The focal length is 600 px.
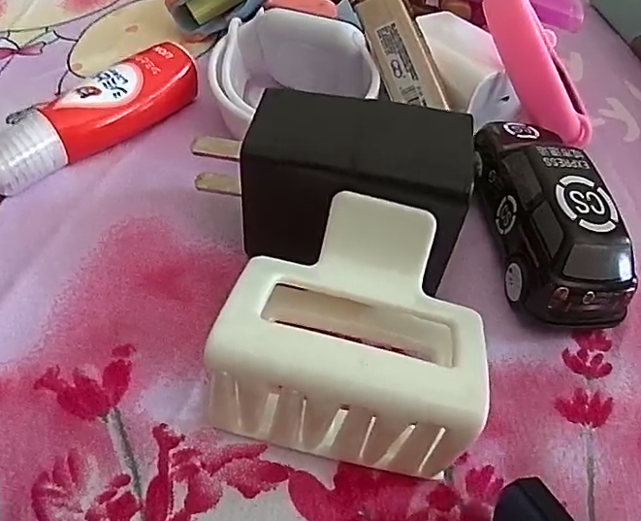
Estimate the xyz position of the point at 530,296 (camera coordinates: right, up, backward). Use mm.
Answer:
(52, -8, -141)

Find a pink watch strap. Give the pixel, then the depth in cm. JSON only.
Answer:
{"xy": [532, 51], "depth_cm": 17.3}

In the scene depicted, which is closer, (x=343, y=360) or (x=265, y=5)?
(x=343, y=360)

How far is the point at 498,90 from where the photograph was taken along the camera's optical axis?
182 mm

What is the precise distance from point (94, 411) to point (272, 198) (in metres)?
0.061

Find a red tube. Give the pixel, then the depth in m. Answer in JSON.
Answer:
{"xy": [95, 105], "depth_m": 0.165}

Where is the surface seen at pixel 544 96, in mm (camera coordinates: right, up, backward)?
(72, 52, -175)

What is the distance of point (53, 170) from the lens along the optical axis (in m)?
0.164

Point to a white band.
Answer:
(291, 51)

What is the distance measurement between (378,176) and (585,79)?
161 mm

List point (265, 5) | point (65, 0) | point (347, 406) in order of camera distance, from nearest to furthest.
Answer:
point (347, 406), point (265, 5), point (65, 0)

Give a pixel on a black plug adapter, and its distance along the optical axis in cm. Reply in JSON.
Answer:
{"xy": [358, 169], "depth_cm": 12.5}

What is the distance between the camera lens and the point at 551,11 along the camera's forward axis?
21.0 cm

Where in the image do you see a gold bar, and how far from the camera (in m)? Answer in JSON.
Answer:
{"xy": [390, 33], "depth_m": 0.171}

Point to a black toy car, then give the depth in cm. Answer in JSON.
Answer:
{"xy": [557, 222], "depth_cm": 13.6}

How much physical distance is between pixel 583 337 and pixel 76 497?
127 mm

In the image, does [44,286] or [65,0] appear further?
[65,0]

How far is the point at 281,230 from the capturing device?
13.8 centimetres

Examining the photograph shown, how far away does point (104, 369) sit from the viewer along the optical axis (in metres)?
0.126

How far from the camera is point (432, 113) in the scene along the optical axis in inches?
5.34

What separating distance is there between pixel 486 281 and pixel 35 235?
0.122 metres

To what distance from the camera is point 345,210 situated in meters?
0.126

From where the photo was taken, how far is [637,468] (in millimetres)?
120
